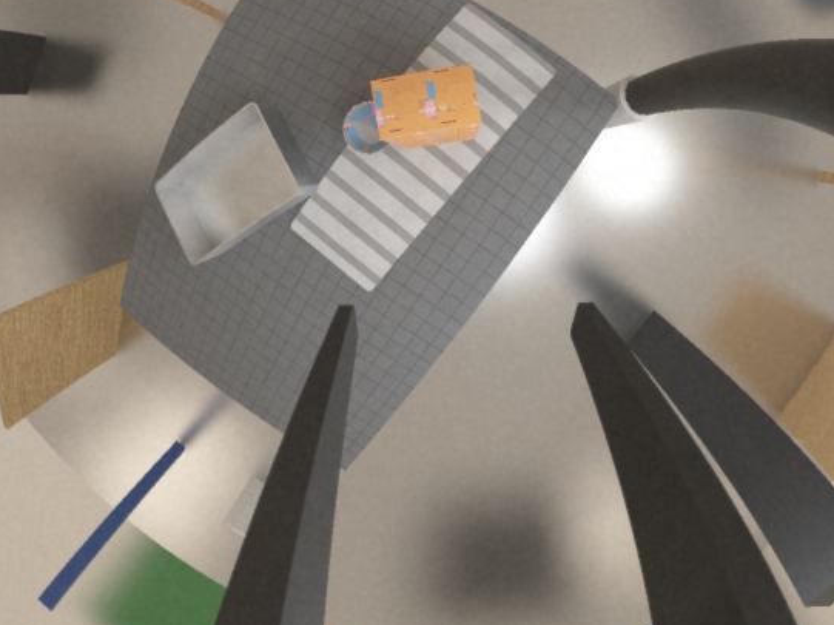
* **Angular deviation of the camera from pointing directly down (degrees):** 22
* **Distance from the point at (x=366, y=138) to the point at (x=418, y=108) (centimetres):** 27.5
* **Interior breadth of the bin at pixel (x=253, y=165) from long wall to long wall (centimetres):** 18.3
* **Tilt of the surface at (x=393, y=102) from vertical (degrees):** 90
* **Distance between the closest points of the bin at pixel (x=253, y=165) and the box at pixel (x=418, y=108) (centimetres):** 18.3
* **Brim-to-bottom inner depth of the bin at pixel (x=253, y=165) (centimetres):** 8.9
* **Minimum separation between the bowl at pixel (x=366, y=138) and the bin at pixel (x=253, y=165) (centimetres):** 9.4
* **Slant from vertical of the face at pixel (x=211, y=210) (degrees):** 90
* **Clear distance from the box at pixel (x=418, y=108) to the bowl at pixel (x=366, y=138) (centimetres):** 1.0
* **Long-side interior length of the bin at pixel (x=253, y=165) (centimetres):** 28.1
